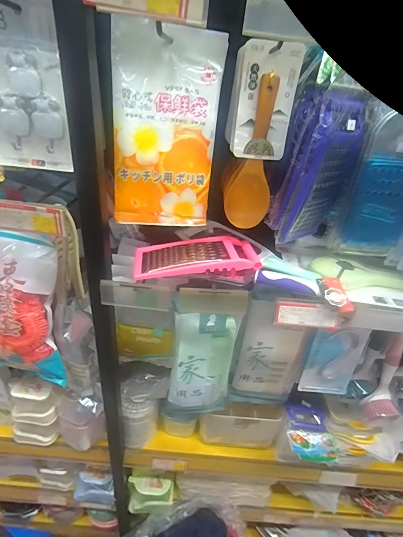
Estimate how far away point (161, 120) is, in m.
0.431
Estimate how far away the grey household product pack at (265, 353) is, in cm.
63.9
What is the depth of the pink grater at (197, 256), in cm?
51.0
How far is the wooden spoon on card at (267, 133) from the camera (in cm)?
44.2
